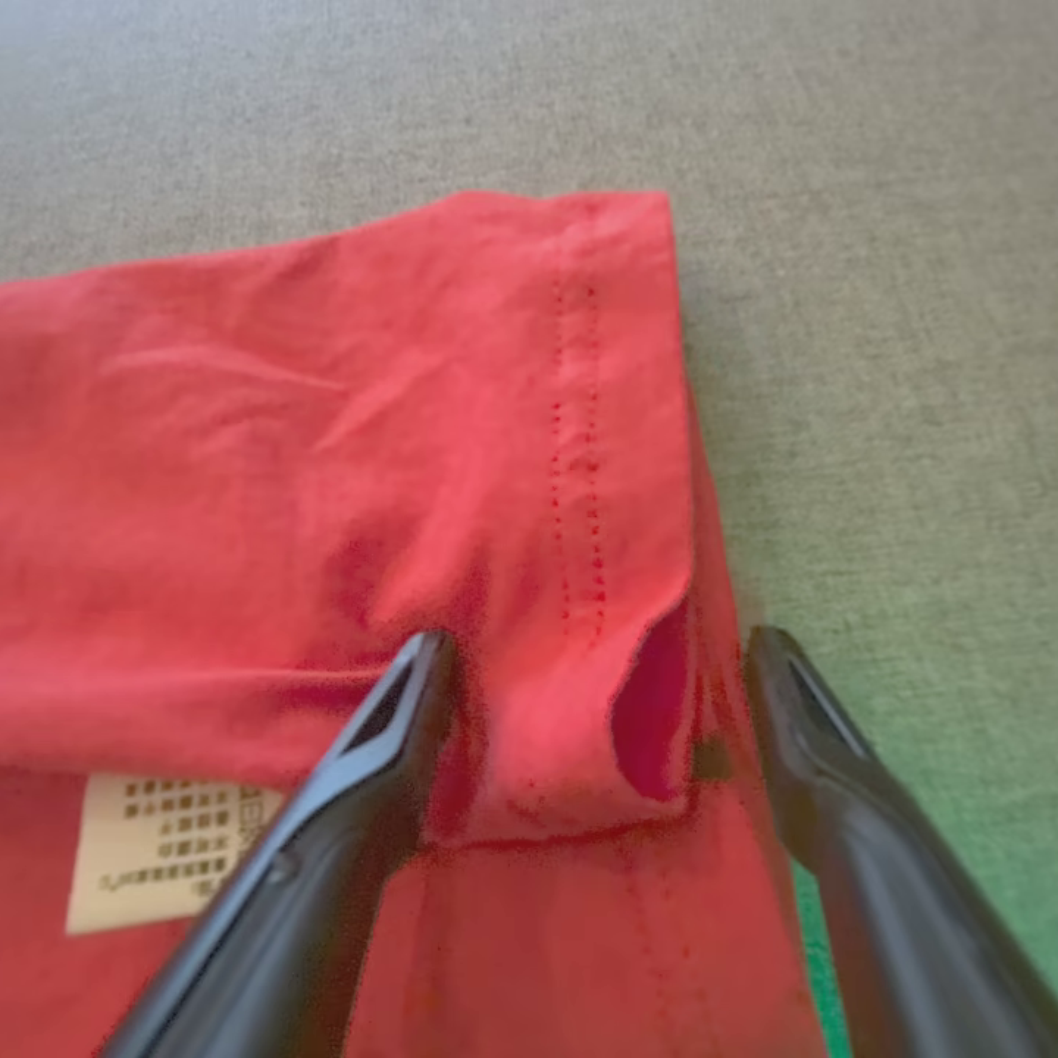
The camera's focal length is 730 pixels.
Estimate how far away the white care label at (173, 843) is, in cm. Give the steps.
Real size ≈ 1.9 cm
Opposite edges: (168, 920), (178, 779)
Size in pixels = √((178 - 168)² + (920 - 779)²) = 141 px
Depth = focal length × real size / size in pixels = 730 × 1.9 / 141 = 9.8 cm
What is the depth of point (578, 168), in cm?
15.0
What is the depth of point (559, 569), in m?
0.106
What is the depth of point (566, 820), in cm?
9.6
